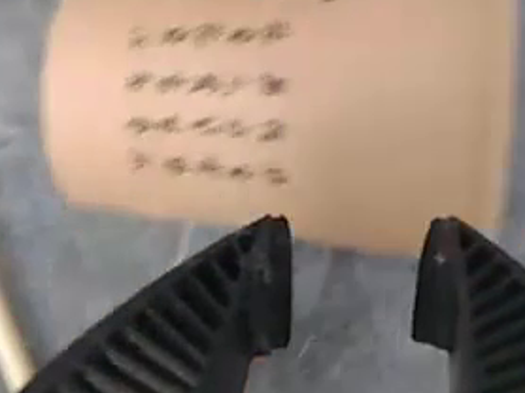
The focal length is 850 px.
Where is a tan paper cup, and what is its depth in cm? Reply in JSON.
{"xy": [325, 87], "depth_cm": 16.4}
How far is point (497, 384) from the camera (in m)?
0.097
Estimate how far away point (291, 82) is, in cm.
16.6
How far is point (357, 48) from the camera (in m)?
0.163
